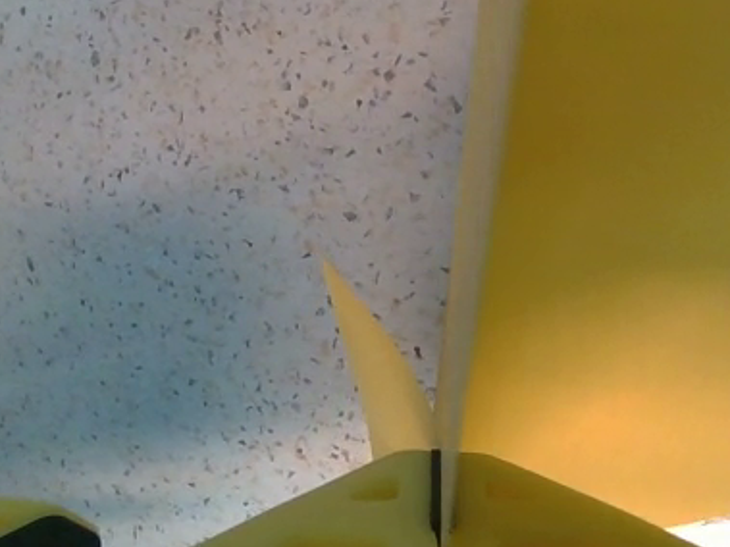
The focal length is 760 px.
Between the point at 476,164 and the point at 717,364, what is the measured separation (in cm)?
7.3

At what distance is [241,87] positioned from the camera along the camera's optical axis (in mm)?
225

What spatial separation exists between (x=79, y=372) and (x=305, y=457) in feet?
0.335

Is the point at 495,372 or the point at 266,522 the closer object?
the point at 266,522

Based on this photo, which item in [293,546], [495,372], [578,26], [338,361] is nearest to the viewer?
[293,546]

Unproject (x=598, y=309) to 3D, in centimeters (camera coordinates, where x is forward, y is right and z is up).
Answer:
(17.4, 5.5, -0.8)

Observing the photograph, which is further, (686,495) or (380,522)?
(686,495)

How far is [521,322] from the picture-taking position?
0.603 feet

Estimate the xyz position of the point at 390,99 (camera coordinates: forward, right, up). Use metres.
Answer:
(0.199, 0.007, 0.047)

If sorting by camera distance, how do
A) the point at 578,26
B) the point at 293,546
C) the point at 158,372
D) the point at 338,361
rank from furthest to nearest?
the point at 158,372
the point at 338,361
the point at 578,26
the point at 293,546

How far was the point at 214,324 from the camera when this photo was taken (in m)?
0.250

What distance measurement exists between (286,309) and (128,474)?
0.103 metres

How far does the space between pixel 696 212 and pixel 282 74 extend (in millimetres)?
120

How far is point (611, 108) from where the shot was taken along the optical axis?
0.165 metres

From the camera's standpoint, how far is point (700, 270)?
16.2cm

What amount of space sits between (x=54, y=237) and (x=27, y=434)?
0.086 metres

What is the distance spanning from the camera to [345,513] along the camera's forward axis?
0.250 feet

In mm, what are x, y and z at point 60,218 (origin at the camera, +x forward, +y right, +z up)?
(280, -109, 20)

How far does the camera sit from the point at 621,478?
0.183 metres

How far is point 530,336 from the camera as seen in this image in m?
0.183

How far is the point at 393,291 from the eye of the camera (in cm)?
21.1

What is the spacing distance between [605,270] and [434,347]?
56mm

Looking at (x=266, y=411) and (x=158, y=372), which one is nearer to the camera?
(x=266, y=411)
